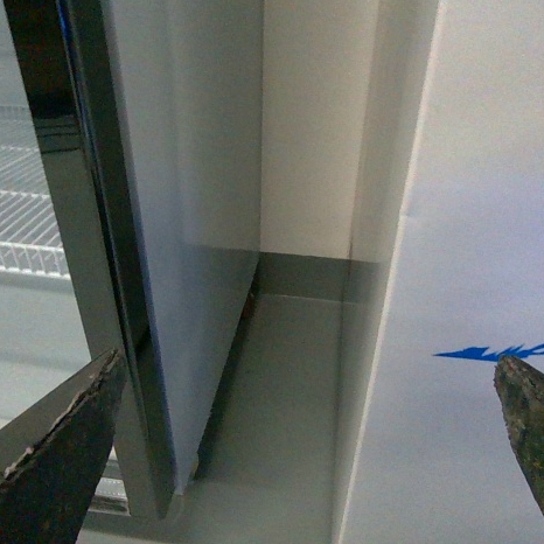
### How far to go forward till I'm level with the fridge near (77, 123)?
7 in along the approach axis.

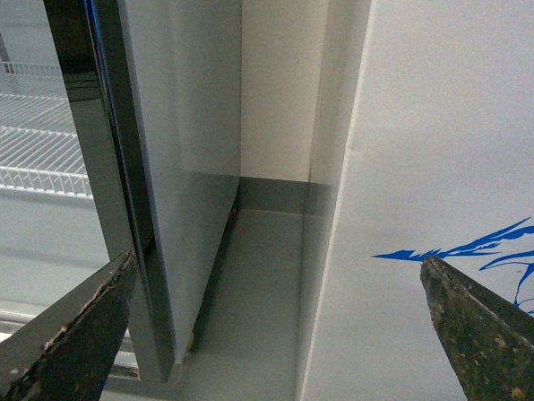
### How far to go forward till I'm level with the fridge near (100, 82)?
7 in along the approach axis.

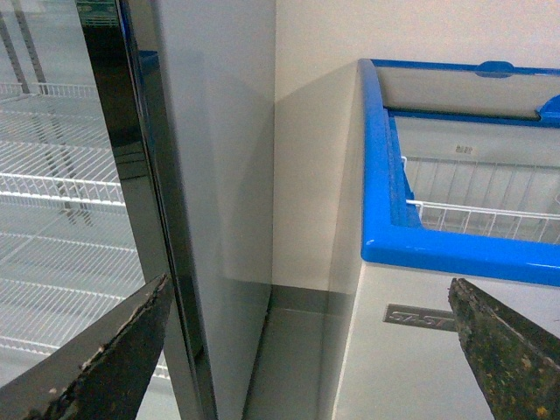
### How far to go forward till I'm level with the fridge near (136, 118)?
7 in along the approach axis.

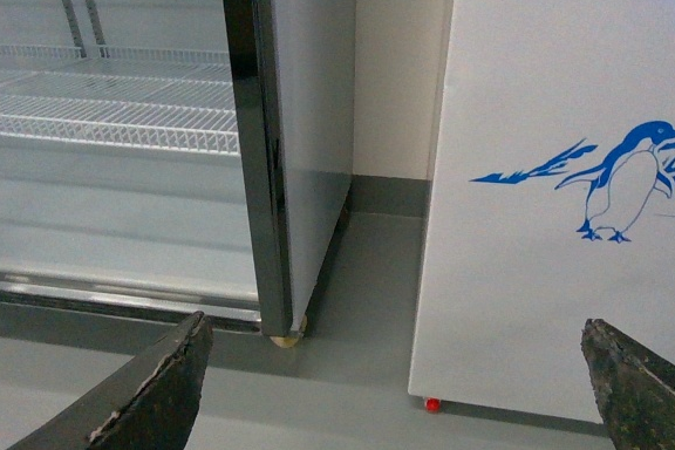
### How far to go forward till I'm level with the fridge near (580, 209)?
12 in along the approach axis.

